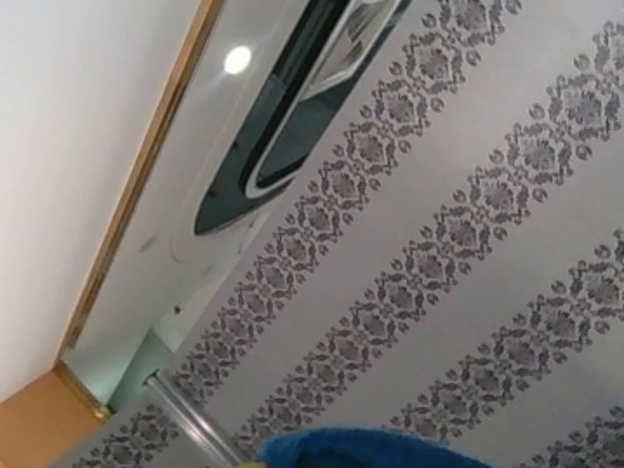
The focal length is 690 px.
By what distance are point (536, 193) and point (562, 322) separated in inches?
5.52

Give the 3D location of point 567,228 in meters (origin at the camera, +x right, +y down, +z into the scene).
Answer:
(0.245, -0.005, 0.672)

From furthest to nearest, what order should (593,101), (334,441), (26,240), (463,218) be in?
(26,240) → (463,218) → (593,101) → (334,441)

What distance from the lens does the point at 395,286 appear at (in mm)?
806

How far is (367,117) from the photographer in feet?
2.429

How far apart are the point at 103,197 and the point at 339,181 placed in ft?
8.023

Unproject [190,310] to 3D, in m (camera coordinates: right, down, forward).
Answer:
(-0.979, 0.614, 5.442)

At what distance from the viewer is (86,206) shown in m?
2.962

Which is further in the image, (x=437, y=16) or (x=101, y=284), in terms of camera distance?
(x=101, y=284)

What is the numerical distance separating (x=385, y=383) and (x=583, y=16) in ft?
1.592

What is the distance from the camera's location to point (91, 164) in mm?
2743

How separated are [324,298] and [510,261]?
0.248 meters

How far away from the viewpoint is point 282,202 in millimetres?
848

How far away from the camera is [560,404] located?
29.48 inches

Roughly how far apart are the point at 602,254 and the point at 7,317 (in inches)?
117.98

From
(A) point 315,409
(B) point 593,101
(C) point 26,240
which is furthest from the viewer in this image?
(C) point 26,240

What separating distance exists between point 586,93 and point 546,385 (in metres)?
0.317

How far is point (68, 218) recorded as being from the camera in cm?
292.0

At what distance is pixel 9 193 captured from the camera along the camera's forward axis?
7.902ft

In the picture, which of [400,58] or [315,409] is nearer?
[400,58]

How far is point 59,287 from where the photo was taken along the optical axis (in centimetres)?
333.7

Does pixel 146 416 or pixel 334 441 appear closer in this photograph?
pixel 334 441

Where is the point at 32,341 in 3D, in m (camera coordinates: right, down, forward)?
(-1.480, 0.570, 3.526)
